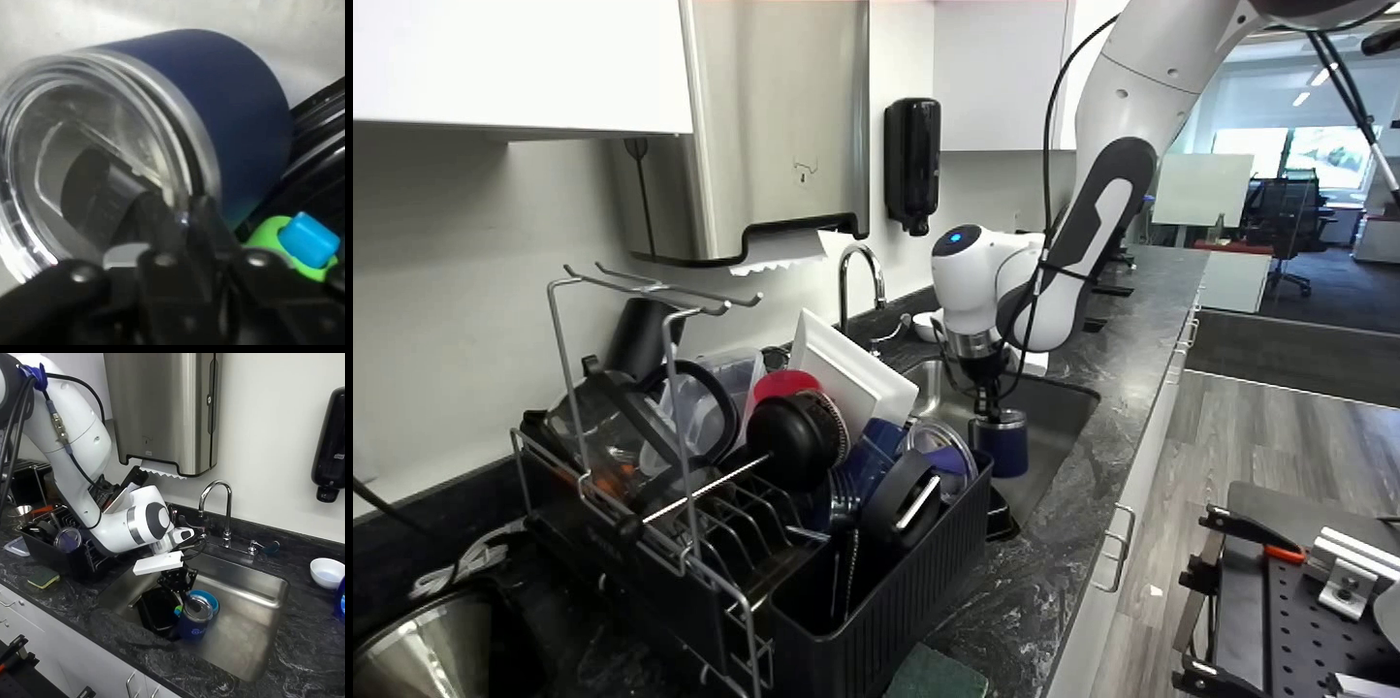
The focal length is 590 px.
**Question:** What distance separates pixel [189, 10] from the camera in centimetres? Answer in JSON.
**Answer:** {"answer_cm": 31.4}

**Question:** What distance separates pixel [299, 76] from the camera in centimetres? Answer in JSON.
**Answer:** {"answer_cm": 31.0}

**Question:** What distance separates pixel [169, 160] from the camera in centimetres? Answer in JSON.
**Answer:** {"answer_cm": 17.0}

**Question:** What distance separates pixel [36, 11] from the camera in centimetres? Answer in JSON.
**Answer:** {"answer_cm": 32.9}

**Question:** What distance separates pixel [133, 109] from the camera in centimetres? Answer in JSON.
**Answer:** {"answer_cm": 17.2}

**Question:** What distance separates pixel [256, 136] from the camera in centimetres? Answer in JSON.
**Answer:** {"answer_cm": 21.1}

**Question:** How far is pixel [299, 76] from pixel [133, 109] in centimetres? Answer in JSON.
**Answer:** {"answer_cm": 15.9}

**Question:** Range to pixel [132, 15] in centimetres? Answer in JSON.
**Answer:** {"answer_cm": 32.0}

